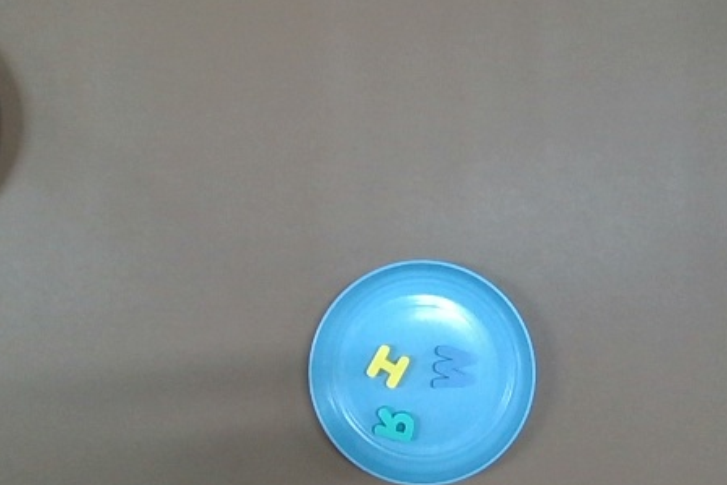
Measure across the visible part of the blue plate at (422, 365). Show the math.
Real size ≈ 19.6 cm
Edge pixels: (310, 373), (534, 373)
Size in pixels = 534 - 310 = 224 px
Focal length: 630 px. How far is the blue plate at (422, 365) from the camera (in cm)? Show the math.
Distance = focal length · real size / size in pixels = 630 · 19.6 / 224 = 55.1 cm
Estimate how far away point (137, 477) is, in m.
0.580
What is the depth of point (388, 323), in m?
0.565
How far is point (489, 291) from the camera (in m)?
0.548
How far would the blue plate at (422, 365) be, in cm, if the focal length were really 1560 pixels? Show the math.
Distance = focal length · real size / size in pixels = 1560 · 19.6 / 224 = 136.5 cm
